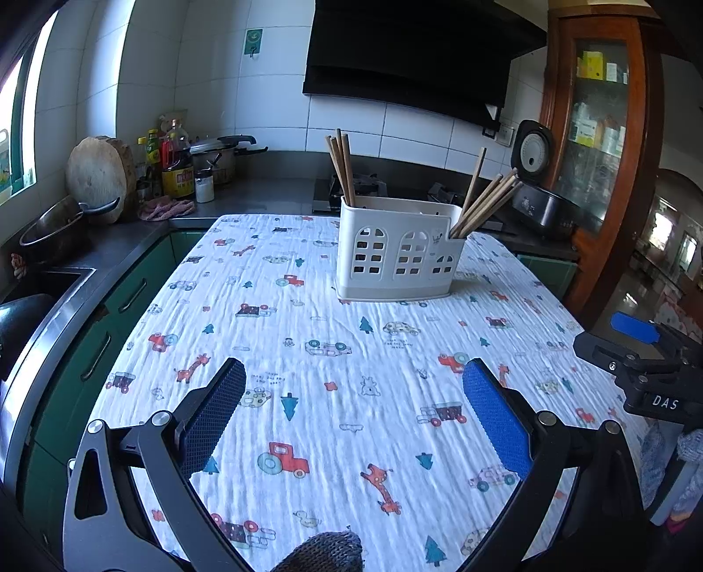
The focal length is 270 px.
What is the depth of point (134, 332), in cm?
28.6
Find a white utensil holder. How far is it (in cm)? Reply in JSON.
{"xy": [396, 253], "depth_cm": 37.3}
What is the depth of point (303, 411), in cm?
24.7
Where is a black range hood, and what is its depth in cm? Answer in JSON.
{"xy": [364, 58], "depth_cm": 79.2}
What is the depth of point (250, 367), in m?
0.282
